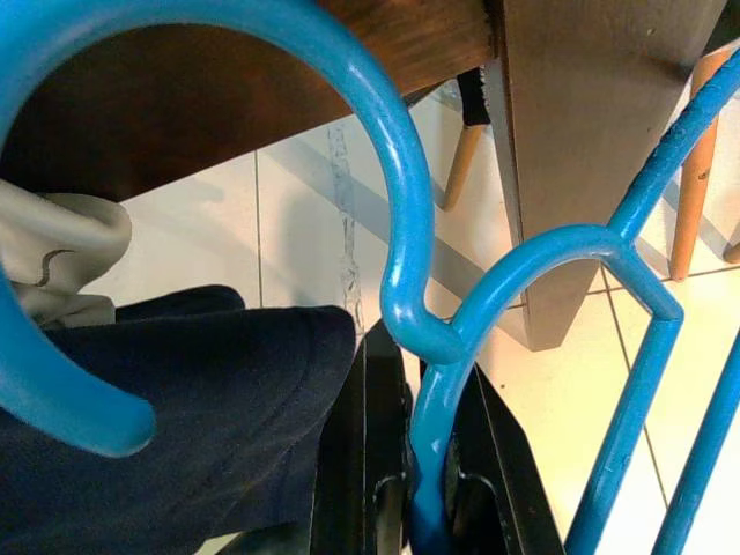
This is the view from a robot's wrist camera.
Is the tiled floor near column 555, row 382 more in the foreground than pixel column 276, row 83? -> No.
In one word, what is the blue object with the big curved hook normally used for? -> Hanging
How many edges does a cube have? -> Twelve edges
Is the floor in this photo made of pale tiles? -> Yes, the floor is made of pale tiles.
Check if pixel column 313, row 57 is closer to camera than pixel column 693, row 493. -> Yes.
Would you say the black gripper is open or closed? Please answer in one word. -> Closed
